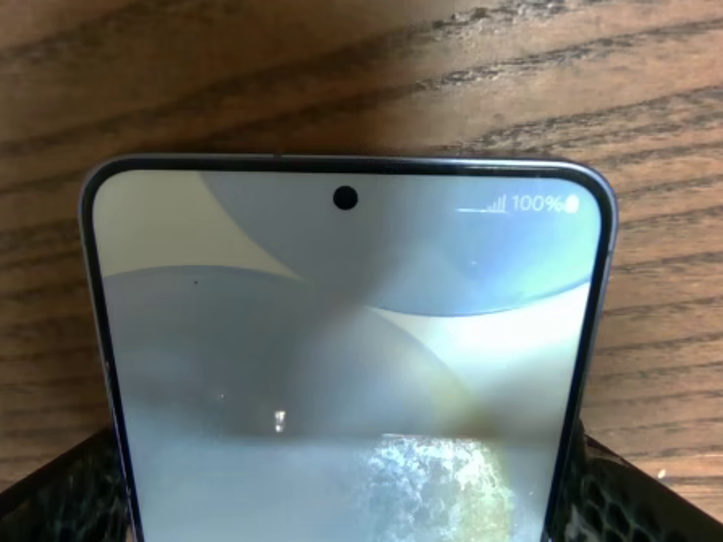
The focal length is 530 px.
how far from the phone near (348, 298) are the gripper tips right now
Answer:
The fingertips are 34 mm from the phone near (348, 298).
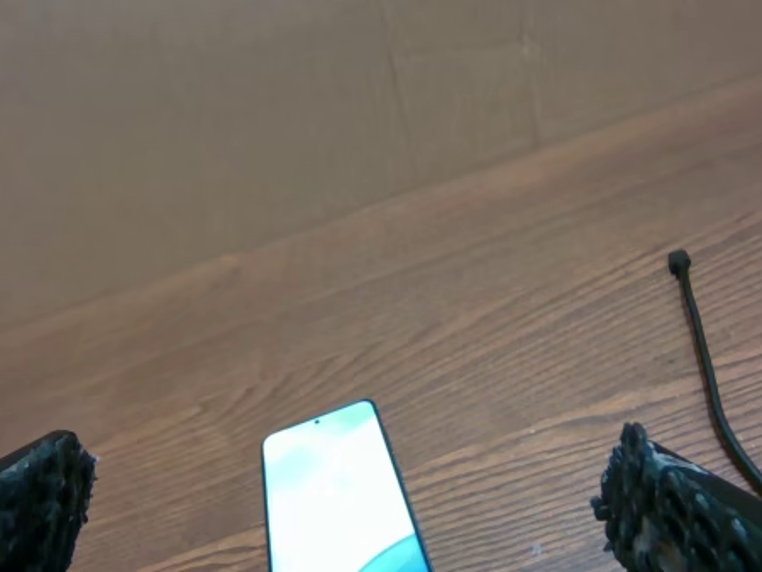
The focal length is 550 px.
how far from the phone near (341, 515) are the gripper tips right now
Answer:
The fingertips are 208 mm from the phone near (341, 515).
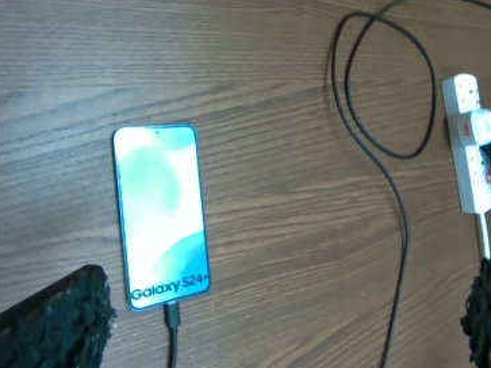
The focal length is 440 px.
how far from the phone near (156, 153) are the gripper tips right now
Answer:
The fingertips are 328 mm from the phone near (156, 153).
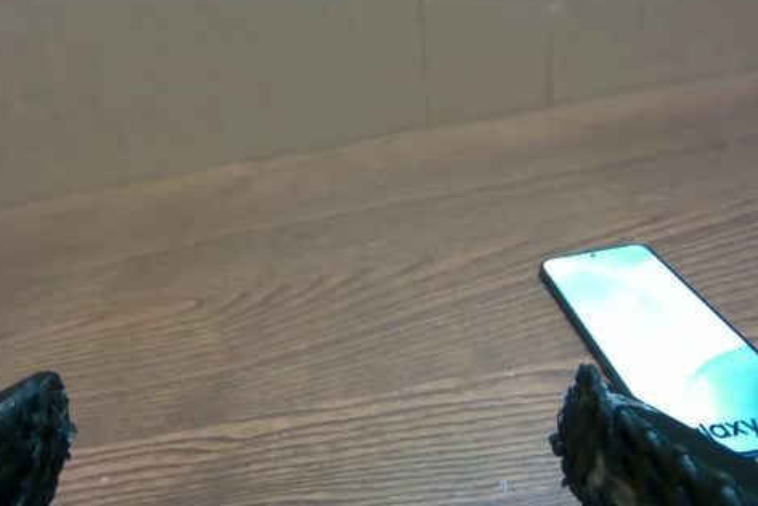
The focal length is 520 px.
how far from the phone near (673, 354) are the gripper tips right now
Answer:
The fingertips are 268 mm from the phone near (673, 354).
